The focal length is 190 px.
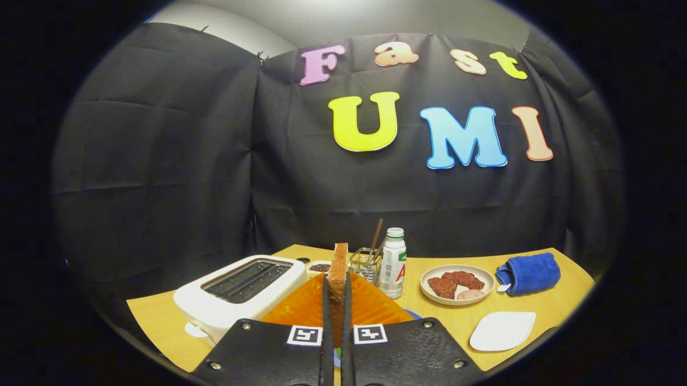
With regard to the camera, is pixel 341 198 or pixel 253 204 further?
pixel 253 204

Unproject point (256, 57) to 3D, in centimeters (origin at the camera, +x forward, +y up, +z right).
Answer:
(81.0, 97.7, -53.7)

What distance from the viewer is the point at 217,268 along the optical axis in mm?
693

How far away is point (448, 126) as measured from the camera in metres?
0.652

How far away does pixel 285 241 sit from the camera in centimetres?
88.3

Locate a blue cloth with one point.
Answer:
(530, 273)

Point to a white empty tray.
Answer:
(504, 330)

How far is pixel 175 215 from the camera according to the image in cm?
53.9

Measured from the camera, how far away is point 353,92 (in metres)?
0.775

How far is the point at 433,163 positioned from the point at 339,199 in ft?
1.357

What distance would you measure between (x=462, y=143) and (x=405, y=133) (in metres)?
0.239

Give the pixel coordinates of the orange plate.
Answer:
(308, 304)

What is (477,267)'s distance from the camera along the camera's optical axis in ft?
1.530

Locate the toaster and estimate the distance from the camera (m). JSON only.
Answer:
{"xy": [237, 289], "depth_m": 0.198}

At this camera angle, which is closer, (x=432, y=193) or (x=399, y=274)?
(x=399, y=274)

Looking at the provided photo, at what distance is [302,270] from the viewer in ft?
0.924

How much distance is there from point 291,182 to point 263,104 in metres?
0.528

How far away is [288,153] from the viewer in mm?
838

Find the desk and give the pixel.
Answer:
(159, 319)

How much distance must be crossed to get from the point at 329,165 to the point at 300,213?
0.274m

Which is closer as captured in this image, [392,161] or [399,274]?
[399,274]

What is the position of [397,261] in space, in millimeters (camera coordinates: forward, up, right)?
(389, -172, 119)

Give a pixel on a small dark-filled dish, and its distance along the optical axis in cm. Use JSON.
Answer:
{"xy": [318, 268], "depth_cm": 55.5}
